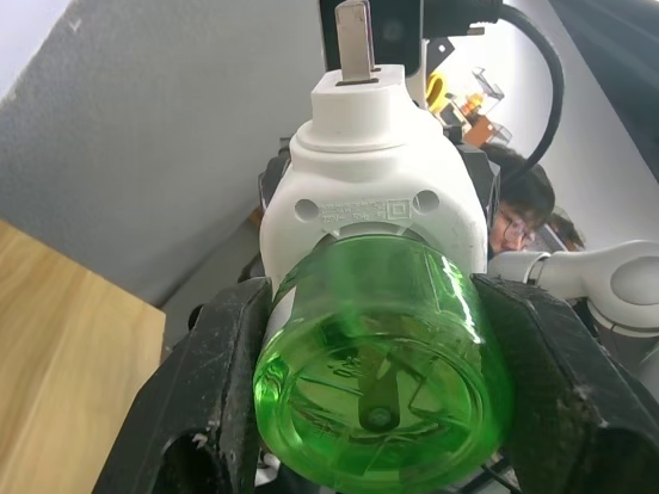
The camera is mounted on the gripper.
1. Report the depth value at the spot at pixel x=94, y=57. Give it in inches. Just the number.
22.7
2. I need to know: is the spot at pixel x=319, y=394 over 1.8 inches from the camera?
yes
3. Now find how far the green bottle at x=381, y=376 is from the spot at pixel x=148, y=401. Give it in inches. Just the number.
1.4
